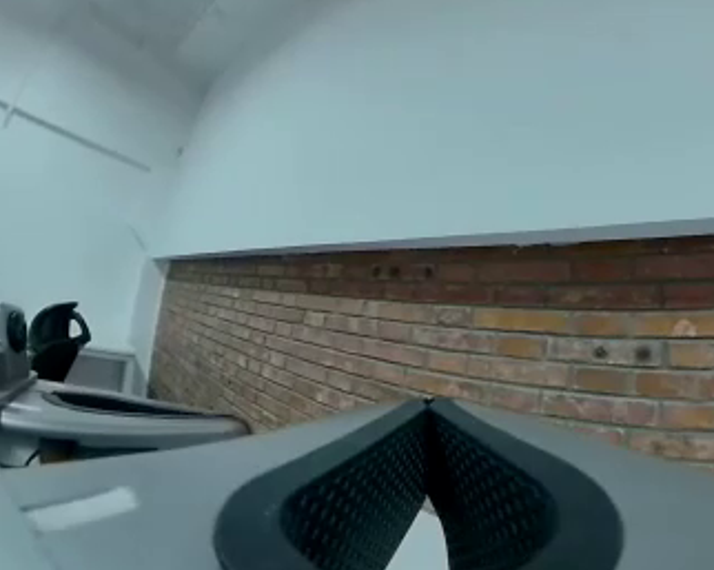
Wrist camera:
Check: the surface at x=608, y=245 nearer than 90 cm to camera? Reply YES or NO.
YES.
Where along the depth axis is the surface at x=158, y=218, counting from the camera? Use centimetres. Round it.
Around 279 cm.
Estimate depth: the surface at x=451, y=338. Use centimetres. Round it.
The camera is 77 cm from the surface at x=451, y=338.
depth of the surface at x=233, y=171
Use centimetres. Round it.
The camera is 166 cm from the surface at x=233, y=171.
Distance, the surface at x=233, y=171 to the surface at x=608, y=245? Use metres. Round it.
My estimate is 1.67 m.
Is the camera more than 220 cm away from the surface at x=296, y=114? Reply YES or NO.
NO.
